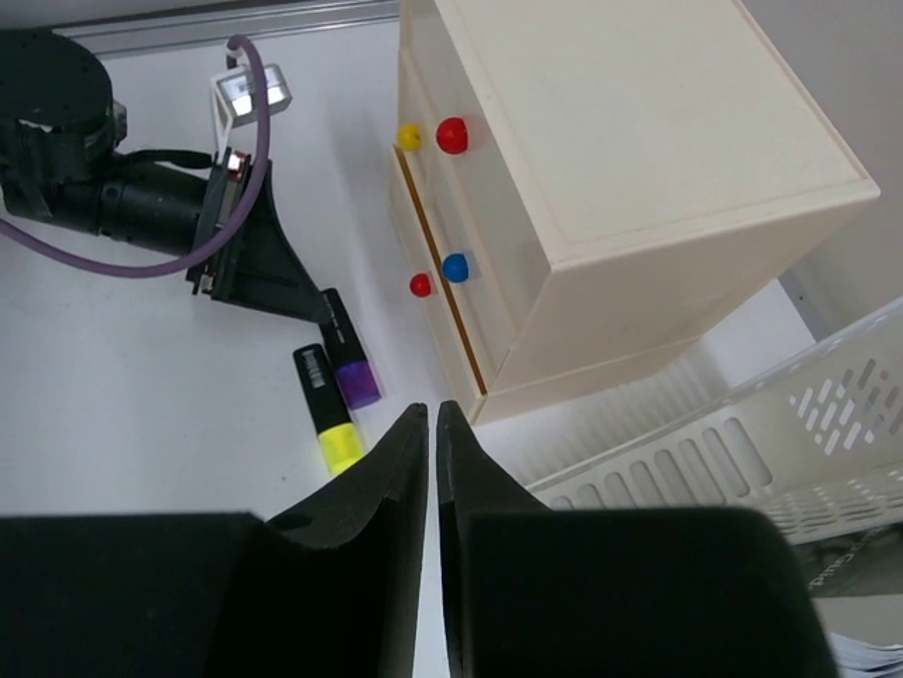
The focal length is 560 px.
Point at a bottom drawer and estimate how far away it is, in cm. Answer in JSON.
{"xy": [412, 219], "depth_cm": 45.6}
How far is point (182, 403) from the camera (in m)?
0.424
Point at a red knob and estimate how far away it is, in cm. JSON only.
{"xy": [453, 130], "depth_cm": 29.0}
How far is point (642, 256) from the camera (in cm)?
23.6
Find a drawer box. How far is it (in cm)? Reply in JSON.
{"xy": [646, 170], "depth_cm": 24.8}
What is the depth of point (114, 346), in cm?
43.6
